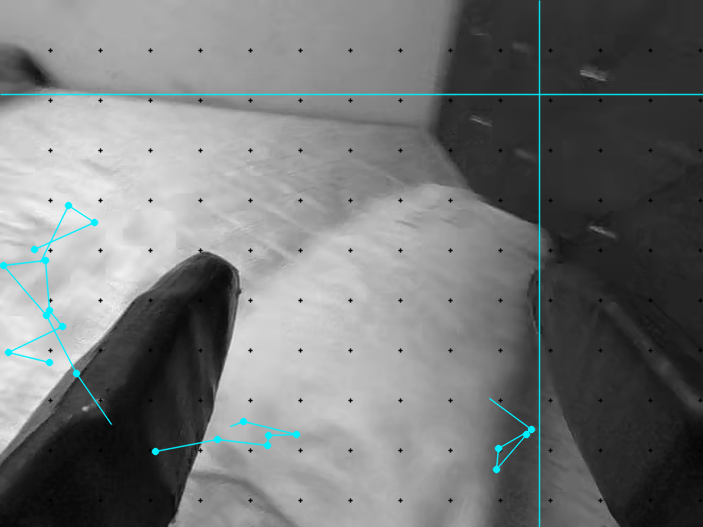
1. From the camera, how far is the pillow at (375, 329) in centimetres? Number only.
44.9
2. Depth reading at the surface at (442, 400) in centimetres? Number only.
40.3
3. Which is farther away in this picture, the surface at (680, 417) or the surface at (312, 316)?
surface at (312, 316)
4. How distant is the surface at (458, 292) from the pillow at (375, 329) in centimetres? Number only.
12.5
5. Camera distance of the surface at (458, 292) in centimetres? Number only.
51.6
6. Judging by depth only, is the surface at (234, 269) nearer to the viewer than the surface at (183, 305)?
no
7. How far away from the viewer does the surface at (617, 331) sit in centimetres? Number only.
7.2
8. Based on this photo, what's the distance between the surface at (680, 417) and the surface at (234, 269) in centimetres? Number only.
8.5
